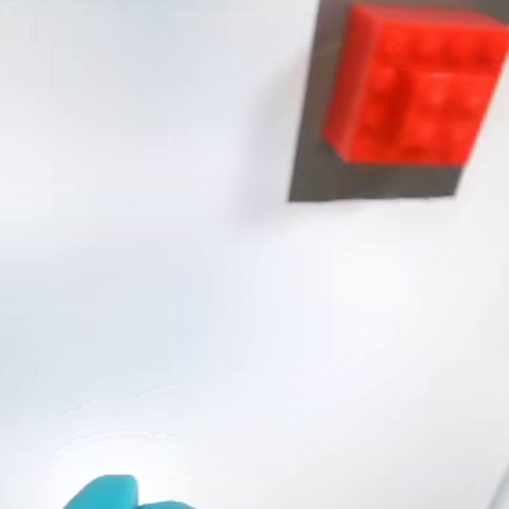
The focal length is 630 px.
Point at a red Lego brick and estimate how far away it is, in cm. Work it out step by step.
Pixel: (419, 69)
Edge pixels: (339, 71), (487, 105)
Apparent size = √((487 − 339)² + (105 − 71)²) = 152 px
True size ≈ 3.4 cm
Distance from the camera = focal length × true size / apparent size = 630 × 3.4 / 152 = 14.1 cm
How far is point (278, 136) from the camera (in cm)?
16.2
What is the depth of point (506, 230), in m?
0.189
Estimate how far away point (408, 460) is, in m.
0.246
